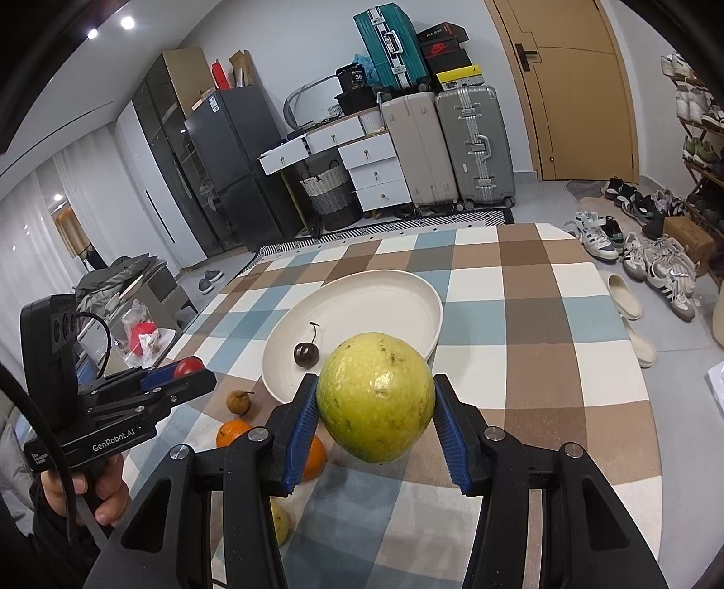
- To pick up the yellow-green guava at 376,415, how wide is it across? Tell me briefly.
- About 48 millimeters.
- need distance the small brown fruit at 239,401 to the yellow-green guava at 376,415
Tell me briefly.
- roughly 248 millimeters
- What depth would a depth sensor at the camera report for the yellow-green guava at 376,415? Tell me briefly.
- Estimated at 93 millimeters.
